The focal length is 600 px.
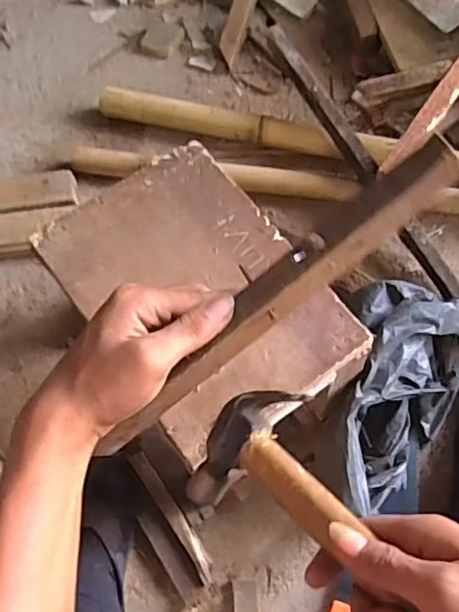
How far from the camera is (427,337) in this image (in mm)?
702

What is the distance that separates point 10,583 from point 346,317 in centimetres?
41.3

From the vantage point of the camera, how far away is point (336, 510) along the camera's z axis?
31.6cm

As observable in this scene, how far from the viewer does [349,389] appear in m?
0.662

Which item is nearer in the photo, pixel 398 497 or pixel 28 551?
pixel 28 551

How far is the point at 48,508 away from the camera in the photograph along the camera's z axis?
1.050 feet

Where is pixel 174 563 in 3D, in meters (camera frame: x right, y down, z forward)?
(-0.065, 0.308, 0.690)

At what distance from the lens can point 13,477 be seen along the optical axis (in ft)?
1.048

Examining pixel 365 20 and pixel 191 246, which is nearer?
pixel 191 246

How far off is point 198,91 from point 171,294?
2.608ft

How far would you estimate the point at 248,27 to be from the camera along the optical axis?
1096mm

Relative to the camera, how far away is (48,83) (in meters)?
1.097

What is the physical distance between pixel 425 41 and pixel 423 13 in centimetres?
5.1

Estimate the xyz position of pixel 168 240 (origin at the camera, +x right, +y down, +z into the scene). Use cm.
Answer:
(-6.4, -6.8, 66.9)

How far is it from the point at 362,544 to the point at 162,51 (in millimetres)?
999

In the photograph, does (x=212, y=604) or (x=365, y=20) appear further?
(x=365, y=20)

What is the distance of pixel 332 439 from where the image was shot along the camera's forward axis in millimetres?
649

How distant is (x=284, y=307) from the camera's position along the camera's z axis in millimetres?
361

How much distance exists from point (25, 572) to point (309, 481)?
157 mm

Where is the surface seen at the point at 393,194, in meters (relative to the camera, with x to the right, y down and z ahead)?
(0.090, -0.060, 0.330)

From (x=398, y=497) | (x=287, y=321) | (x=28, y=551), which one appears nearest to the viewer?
(x=28, y=551)

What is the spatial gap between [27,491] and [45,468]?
0.58 inches

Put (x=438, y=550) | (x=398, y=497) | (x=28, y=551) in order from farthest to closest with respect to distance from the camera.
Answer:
1. (x=398, y=497)
2. (x=28, y=551)
3. (x=438, y=550)
